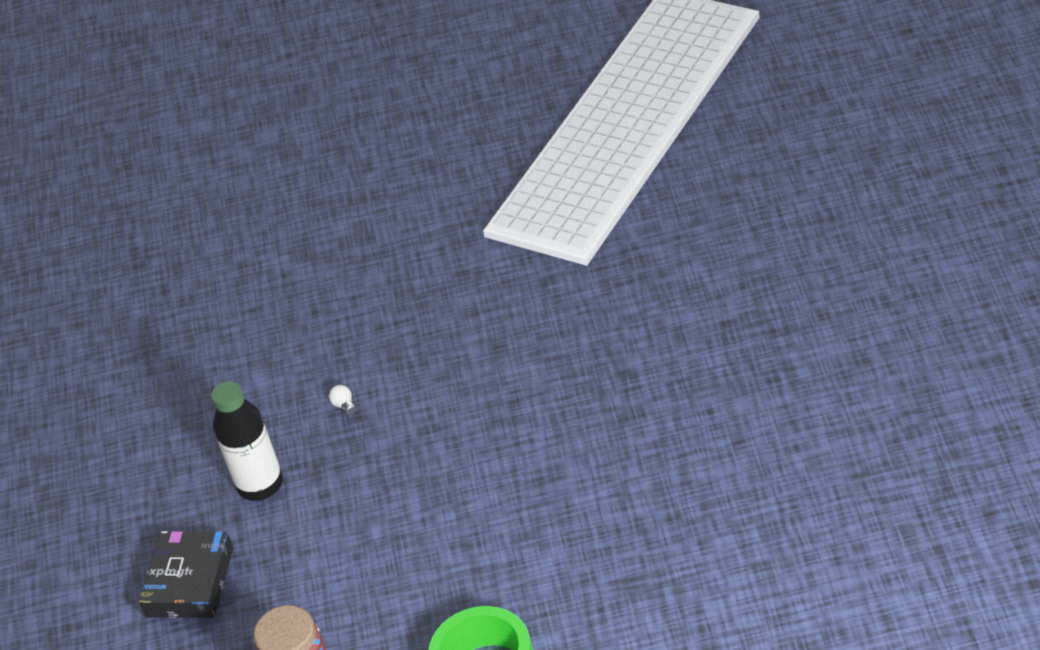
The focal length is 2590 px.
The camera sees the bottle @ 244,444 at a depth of 2.60 m.
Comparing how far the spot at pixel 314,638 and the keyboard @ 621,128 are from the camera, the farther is the keyboard @ 621,128.
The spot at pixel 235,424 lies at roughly 2.59 m from the camera.
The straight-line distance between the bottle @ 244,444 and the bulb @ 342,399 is 0.15 m.
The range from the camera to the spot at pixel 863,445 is 2.58 m.
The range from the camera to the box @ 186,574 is 2.58 m.
